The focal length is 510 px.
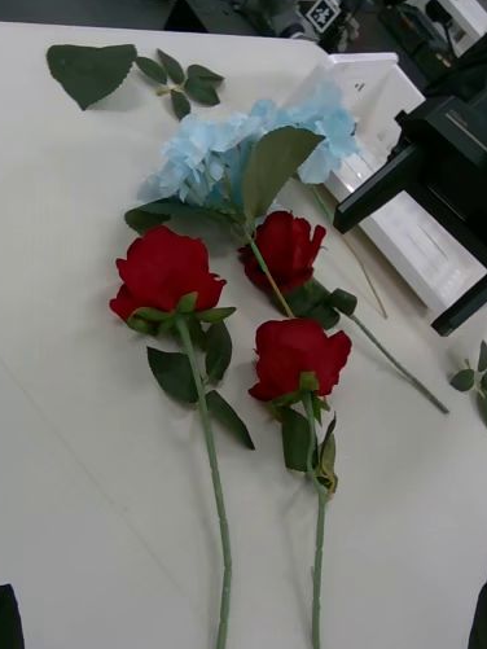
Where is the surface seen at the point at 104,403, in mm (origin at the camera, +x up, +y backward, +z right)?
(-56, -354, -97)

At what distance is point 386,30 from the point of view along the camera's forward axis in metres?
4.278

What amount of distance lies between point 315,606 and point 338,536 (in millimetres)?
66

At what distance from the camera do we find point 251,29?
2327 mm

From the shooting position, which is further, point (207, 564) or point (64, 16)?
point (64, 16)

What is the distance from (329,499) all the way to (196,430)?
128 millimetres

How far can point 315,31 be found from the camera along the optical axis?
2.037m

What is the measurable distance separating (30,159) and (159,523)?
316 millimetres

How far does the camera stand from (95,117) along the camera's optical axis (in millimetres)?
511

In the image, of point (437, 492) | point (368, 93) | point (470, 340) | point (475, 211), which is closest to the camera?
point (475, 211)

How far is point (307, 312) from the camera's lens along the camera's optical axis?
52.5 centimetres

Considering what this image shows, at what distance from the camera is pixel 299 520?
395 mm

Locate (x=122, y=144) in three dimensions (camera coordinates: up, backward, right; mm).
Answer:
(179, -513, -120)

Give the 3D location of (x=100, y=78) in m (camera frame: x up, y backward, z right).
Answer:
(0.244, -0.515, -0.142)

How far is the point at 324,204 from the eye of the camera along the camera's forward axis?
26.60 inches

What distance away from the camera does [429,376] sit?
0.613 m

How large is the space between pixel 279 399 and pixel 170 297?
0.400 feet

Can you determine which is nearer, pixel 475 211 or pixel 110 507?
pixel 475 211

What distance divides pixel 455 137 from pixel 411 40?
4817 millimetres

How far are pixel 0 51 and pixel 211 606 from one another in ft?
1.679

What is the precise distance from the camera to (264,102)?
51.3cm

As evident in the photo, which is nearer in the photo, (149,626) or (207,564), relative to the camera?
(149,626)

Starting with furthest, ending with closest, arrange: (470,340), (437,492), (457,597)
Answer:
(470,340) → (437,492) → (457,597)
